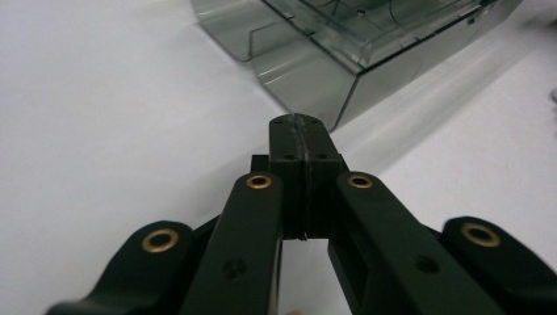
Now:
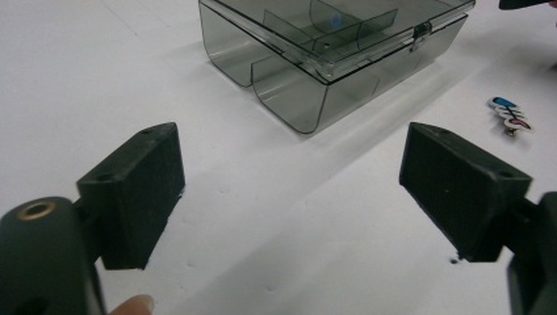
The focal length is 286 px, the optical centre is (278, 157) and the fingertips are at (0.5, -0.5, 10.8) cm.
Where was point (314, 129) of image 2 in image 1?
[333, 127]
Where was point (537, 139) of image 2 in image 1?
out of view
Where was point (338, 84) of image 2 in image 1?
[373, 72]
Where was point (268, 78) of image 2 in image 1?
[271, 51]
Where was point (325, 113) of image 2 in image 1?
[349, 109]
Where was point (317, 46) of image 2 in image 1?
[339, 9]
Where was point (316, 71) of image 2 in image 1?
[332, 44]
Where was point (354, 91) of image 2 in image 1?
[389, 78]
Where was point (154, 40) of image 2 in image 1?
out of view
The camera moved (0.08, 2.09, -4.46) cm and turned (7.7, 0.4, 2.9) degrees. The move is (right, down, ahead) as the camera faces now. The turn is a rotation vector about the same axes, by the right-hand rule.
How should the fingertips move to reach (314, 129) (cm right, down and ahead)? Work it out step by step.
In image 1: (333, 127)
Lens distortion: small
With the camera's turn undone = (333, 127) rotated by (-7.7, -0.4, -2.9) degrees = (330, 163)
Disparity in y = 163 - 129 = 34 px
Pixels from centre = 163 - 157 = 6 px
Depth = (focal length * move down - pixels from centre * move ahead) / disparity = (286 * 2.09 - 6 * (-4.46)) / 34 = (597.74 - (-26.76)) / 34 = 624.5 / 34 = 18.4 cm
Right of the camera = (x - centre x) * depth / focal length = (314 - 278) * 18.4 / 286 = 2.3 cm
Down from the camera = (y - centre y) * depth / focal length = (129 - 157) * 18.4 / 286 = -1.8 cm
From the fingertips = (right, down, depth) - fingertips = (2.3, -1.8, 18.4) - (0.5, -0.5, 10.8) = (1.8, -1.3, 7.6) cm
If I closed now, would that point be between the fingertips? no
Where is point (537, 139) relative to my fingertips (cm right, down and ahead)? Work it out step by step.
In image 1: out of view, so can't triangulate
Depth by eye ~ 21.1 cm
Right of the camera ~ 19.3 cm
Down from the camera ~ -1.3 cm
From the fingertips = (right, down, depth) - fingertips = (19.3, -1.3, 21.1) - (0.5, -0.5, 10.8) = (18.8, -0.8, 10.3) cm
If I closed now, would that point be between the fingertips? no
